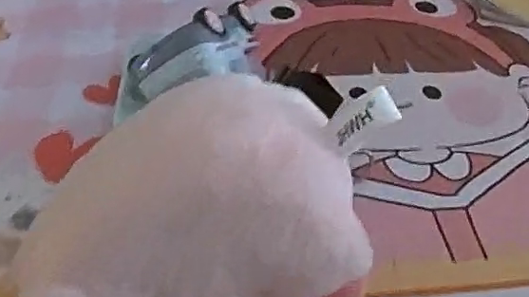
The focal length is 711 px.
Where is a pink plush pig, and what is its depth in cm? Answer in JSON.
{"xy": [192, 231], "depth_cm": 18.7}
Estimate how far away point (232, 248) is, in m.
0.187
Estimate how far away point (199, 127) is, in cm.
19.1
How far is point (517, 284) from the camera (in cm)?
24.6
